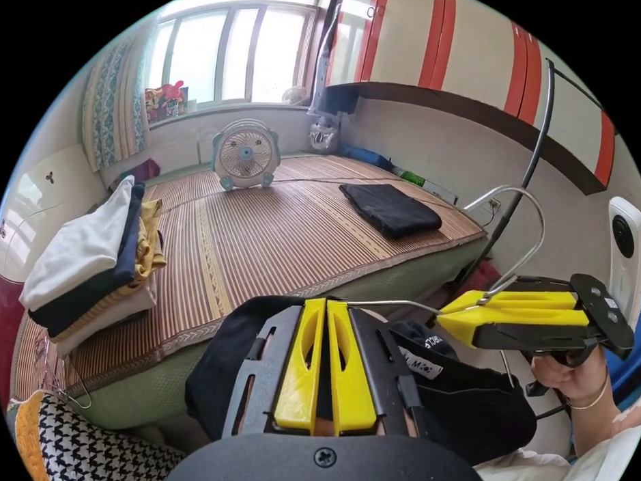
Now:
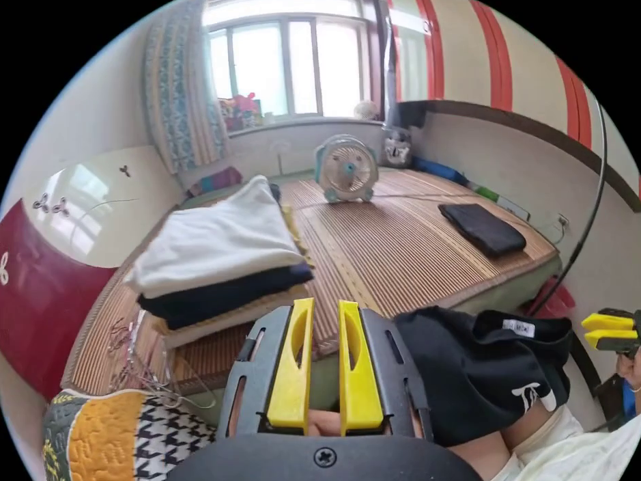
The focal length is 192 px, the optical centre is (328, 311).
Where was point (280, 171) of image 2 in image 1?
[199, 160]
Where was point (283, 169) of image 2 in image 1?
[202, 157]
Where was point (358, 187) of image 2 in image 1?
[257, 173]
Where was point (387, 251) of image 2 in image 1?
[261, 237]
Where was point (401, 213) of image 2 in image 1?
[298, 197]
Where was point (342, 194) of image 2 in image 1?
[238, 181]
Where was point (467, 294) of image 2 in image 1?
[345, 279]
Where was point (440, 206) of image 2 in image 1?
[341, 187]
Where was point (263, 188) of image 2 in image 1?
[124, 189]
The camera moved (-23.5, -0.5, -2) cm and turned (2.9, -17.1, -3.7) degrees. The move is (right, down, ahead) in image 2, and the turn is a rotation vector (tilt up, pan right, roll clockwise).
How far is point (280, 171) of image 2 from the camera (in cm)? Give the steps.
Match in image 1: (199, 160)
Lens distortion: too large to triangulate
Estimated depth ≈ 170.9 cm
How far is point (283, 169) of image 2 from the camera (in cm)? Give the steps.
Match in image 1: (202, 157)
Lens distortion: too large to triangulate
Estimated depth ≈ 170.0 cm
